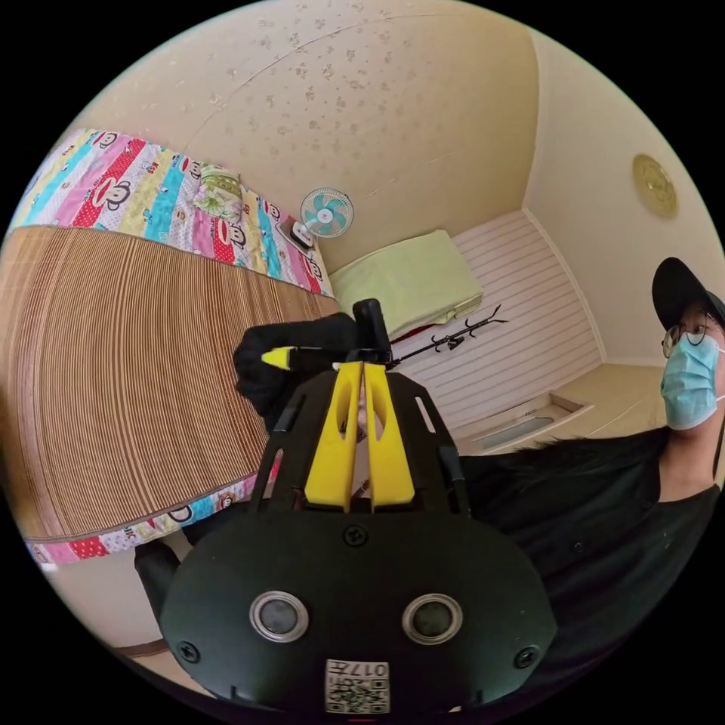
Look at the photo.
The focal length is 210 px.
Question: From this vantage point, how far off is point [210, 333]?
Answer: It's about 0.57 m away.

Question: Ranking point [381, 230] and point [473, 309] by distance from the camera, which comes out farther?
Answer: Farther: point [473, 309]

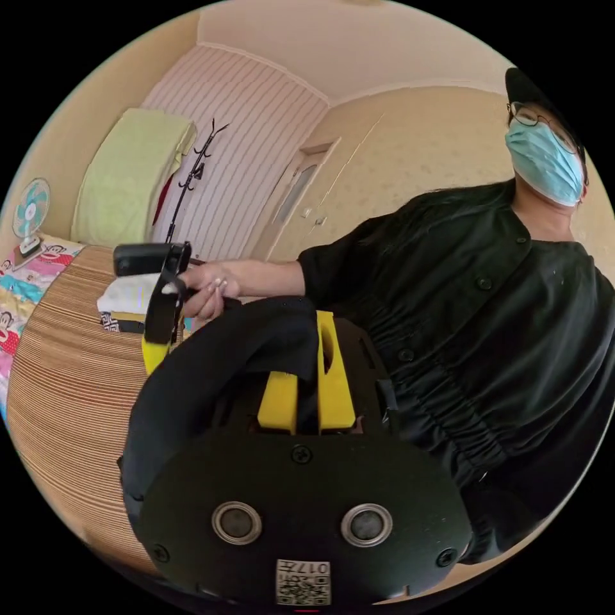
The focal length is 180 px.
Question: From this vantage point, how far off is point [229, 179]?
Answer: It's about 1.69 m away.

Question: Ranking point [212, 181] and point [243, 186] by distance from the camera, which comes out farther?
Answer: Farther: point [243, 186]

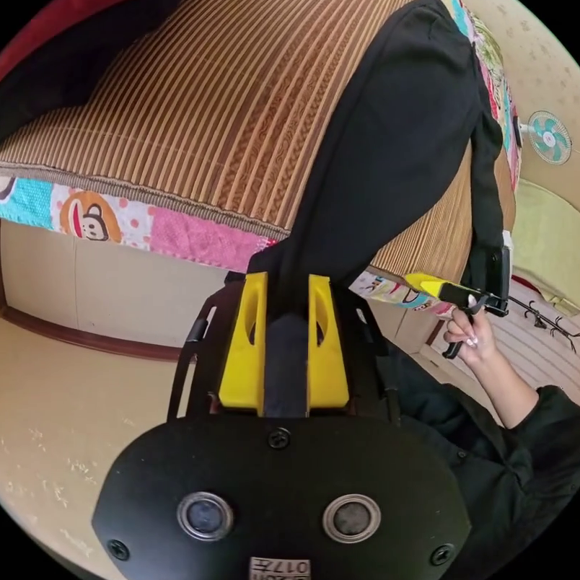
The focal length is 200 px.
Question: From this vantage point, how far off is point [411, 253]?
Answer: It's about 0.34 m away.

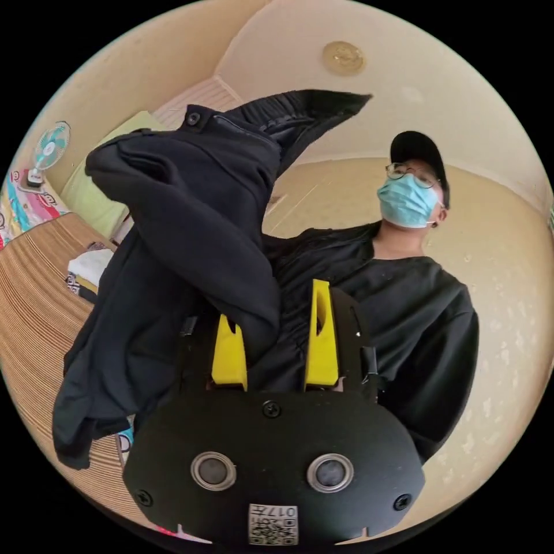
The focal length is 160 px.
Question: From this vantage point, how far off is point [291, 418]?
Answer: It's about 0.04 m away.

